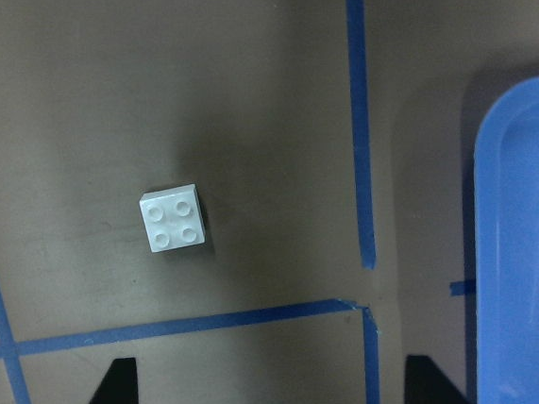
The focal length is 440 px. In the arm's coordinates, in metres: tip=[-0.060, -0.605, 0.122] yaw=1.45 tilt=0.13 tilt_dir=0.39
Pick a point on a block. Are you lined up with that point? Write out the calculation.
Block: pixel (171, 211)
Where the gripper would land: (247, 252)
Offset right in the image ≈ -0.044 m
Offset up in the image ≈ 0.033 m
Image right, in the arm's axes = (cos(yaw), sin(yaw)) = (cos(1.45), sin(1.45)) = (0.121, 0.993)
Image up, in the arm's axes = (-sin(yaw), cos(yaw)) = (-0.993, 0.121)
Move = offset right × image right + offset up × image up = -0.044 × (0.121, 0.993) + 0.033 × (-0.993, 0.121) = (-0.038, -0.040) m
New position = tip + move = (-0.060, -0.605) + (-0.038, -0.040) = (-0.098, -0.645) m
Length of the move = √((-0.038)² + (-0.040)²) = 0.055 m
Lined up (within 0.02 m)? 0.055 ≥ 0.02, so no
